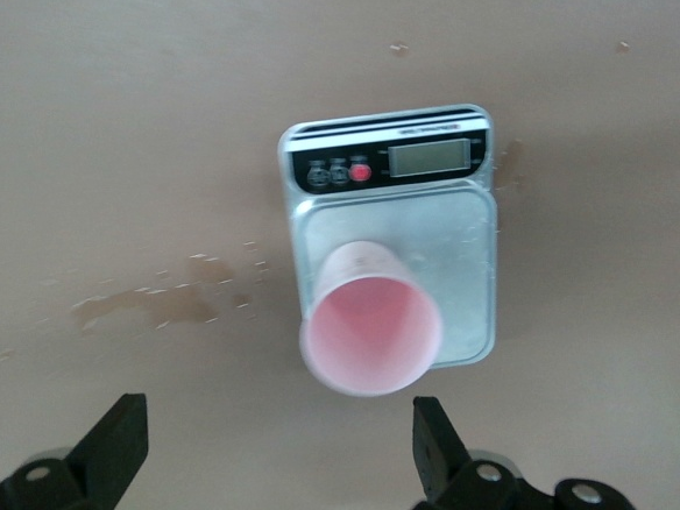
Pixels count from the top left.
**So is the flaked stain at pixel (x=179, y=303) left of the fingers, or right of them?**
Left.

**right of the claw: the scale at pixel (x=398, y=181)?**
yes

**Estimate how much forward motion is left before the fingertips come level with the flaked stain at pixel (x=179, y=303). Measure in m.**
0.205 metres ahead.

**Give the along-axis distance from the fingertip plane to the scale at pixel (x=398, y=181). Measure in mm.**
Still 165 millimetres.

